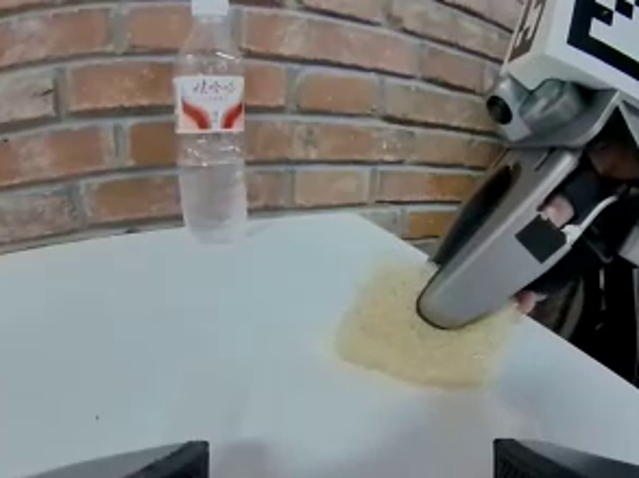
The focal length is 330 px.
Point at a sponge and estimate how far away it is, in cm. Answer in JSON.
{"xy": [384, 332], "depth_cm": 16.9}
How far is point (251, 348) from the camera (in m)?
0.18
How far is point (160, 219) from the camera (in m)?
0.33
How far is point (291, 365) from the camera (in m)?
0.17
